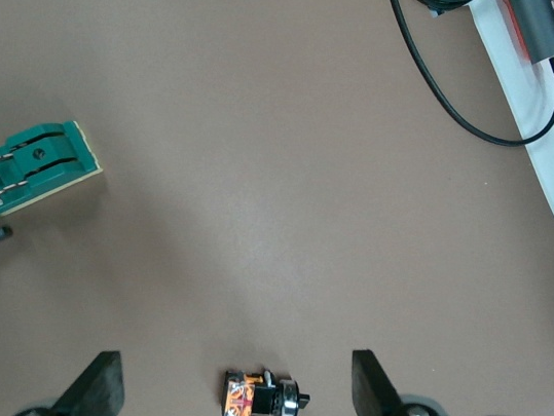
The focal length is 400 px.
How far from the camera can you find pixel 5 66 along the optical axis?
0.327 m

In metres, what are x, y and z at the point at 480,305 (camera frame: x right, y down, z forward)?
(0.214, 0.103, 0.421)

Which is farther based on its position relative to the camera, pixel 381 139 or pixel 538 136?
pixel 538 136

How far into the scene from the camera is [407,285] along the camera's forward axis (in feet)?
1.323

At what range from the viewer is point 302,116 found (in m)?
0.383

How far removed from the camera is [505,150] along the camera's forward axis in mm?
431

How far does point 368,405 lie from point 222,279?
25.3 cm

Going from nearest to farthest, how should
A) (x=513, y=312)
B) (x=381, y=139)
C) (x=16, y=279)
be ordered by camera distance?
(x=16, y=279) → (x=381, y=139) → (x=513, y=312)

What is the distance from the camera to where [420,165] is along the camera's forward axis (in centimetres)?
40.9

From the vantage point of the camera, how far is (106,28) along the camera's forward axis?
1.133 ft

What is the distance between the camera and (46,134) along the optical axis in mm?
295

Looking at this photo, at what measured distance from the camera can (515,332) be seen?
1.410 feet

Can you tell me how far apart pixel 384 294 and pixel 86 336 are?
11.08 inches

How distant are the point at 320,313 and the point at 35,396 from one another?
26.2 centimetres

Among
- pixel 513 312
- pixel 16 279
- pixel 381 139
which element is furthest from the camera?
pixel 513 312

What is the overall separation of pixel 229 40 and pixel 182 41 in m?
0.043

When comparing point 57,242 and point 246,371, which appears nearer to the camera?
point 57,242

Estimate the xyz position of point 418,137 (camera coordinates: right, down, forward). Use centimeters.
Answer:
(14.3, -7.2, 40.9)

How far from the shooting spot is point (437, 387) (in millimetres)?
409

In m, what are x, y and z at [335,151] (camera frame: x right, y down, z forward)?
(0.056, -0.055, 0.389)

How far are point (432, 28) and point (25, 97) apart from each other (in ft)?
1.284

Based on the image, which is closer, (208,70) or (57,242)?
(57,242)

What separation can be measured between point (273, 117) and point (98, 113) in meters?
0.157
